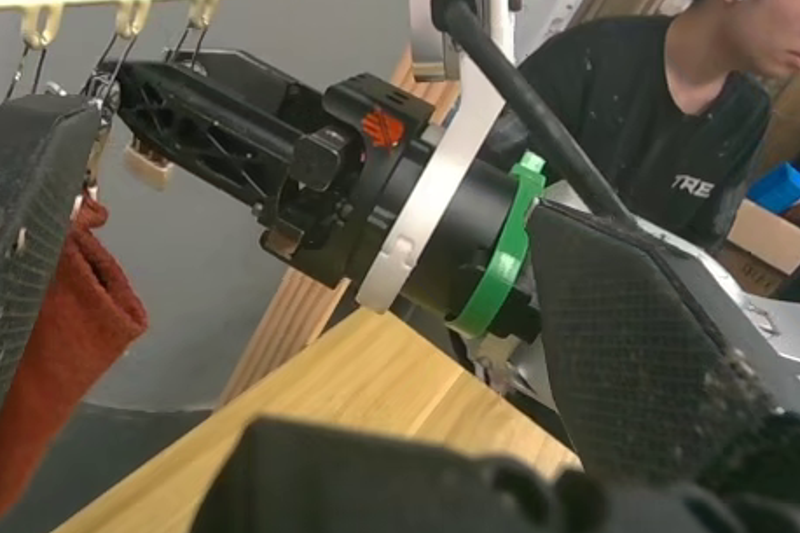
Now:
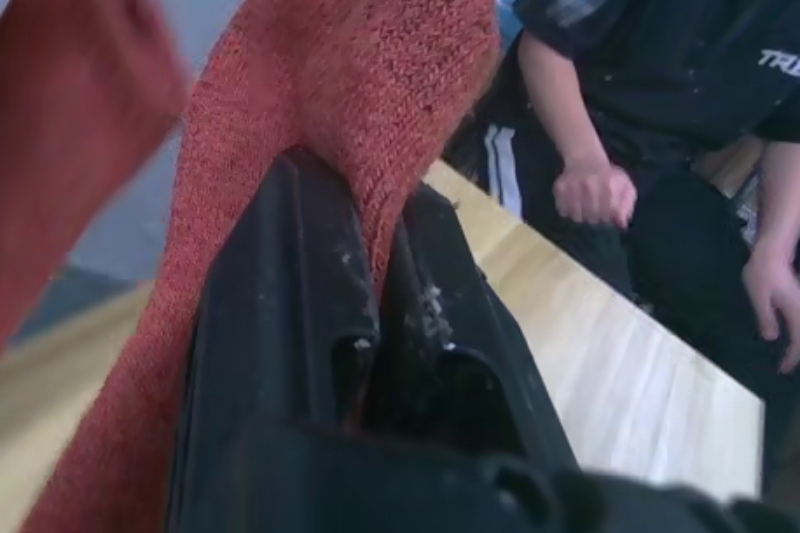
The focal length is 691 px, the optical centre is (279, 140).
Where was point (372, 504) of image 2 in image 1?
on the gripper
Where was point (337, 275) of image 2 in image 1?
on the gripper
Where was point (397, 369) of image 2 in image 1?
on the gripper
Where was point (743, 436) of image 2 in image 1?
out of view
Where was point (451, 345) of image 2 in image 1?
on the gripper
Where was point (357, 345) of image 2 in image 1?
on the gripper
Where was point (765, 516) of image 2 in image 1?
on the gripper
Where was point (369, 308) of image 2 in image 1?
on the gripper
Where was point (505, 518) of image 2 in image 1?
on the gripper
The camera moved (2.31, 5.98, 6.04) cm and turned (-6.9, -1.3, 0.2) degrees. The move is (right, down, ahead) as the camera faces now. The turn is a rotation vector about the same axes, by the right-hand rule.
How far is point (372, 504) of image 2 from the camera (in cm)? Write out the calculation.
In image 1: it moves with the camera, so can't triangulate
Estimated depth ≈ 4.9 cm
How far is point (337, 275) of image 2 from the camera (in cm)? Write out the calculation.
In image 1: it moves with the camera, so can't triangulate
Estimated depth ≈ 6.5 cm
